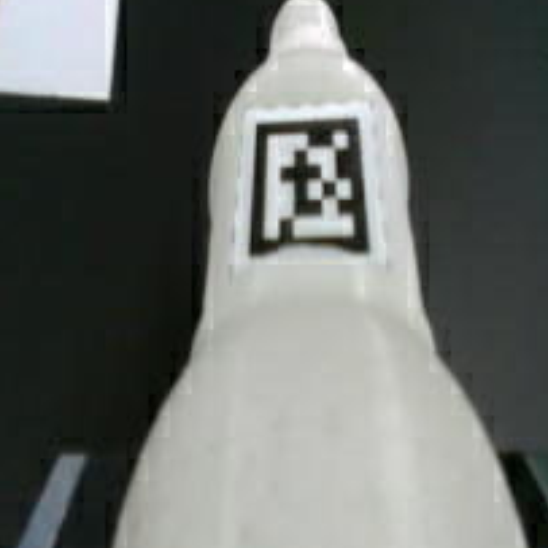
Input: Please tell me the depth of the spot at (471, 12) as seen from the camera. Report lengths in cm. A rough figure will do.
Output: 23 centimeters
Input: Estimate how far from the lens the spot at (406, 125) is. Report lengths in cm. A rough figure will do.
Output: 20 centimeters
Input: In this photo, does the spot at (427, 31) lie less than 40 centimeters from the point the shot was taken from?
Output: yep
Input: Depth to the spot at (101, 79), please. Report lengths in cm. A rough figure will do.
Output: 18 centimeters
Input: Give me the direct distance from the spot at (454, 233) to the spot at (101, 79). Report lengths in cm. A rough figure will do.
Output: 16 centimeters
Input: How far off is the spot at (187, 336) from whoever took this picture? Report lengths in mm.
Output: 157 millimeters
